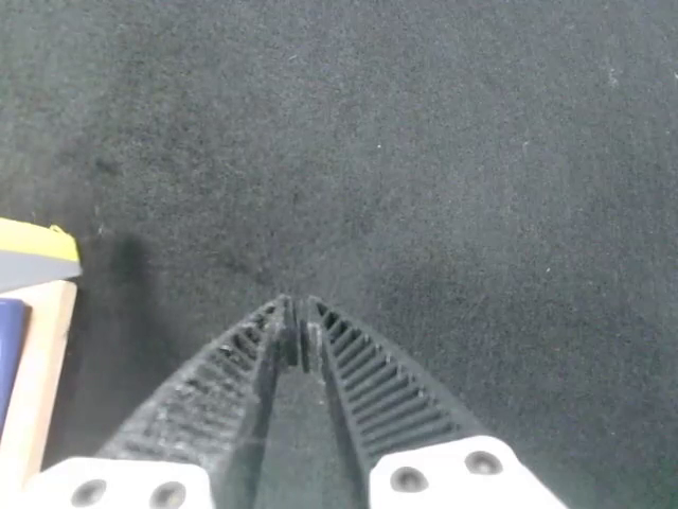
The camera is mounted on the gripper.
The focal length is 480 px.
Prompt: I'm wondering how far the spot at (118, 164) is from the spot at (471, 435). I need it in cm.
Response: Looks like 15.9 centimetres.

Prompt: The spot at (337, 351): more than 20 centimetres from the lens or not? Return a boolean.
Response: false

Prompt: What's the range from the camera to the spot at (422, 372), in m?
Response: Maybe 0.100 metres.

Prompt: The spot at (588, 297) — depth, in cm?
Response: 17.7 centimetres.

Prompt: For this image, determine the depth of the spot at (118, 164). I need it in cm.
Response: Roughly 18.4 centimetres from the viewpoint.

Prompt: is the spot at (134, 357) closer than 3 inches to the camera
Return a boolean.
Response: false

